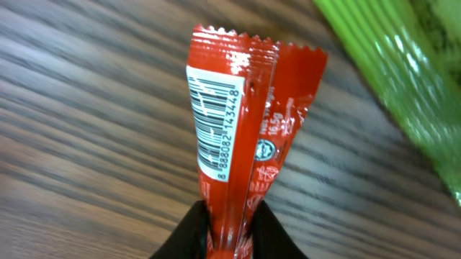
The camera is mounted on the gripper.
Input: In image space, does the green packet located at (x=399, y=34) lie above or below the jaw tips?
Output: above
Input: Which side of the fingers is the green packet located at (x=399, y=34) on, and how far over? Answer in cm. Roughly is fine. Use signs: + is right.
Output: +5
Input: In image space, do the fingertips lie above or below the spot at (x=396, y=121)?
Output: below
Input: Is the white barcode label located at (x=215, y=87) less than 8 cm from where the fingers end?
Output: yes
